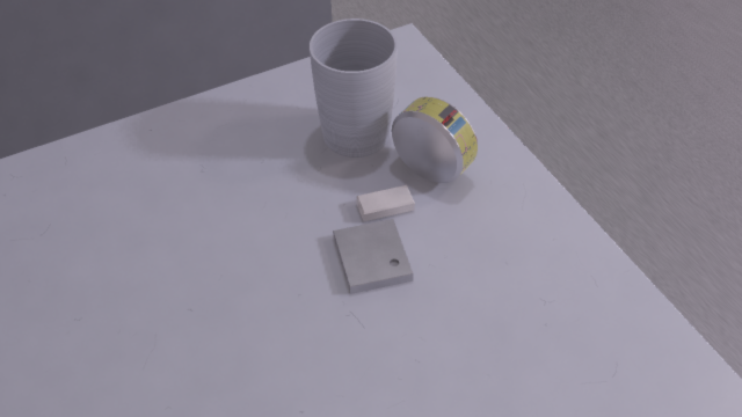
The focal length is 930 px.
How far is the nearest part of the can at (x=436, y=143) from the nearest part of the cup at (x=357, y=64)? About 1.4 cm
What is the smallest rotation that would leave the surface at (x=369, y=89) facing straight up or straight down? About 88 degrees
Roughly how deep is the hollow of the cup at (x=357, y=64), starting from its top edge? About 11.6 cm
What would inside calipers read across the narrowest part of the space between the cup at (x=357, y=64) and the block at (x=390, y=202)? About 6.1 cm
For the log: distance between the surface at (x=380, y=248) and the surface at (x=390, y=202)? About 5.8 cm
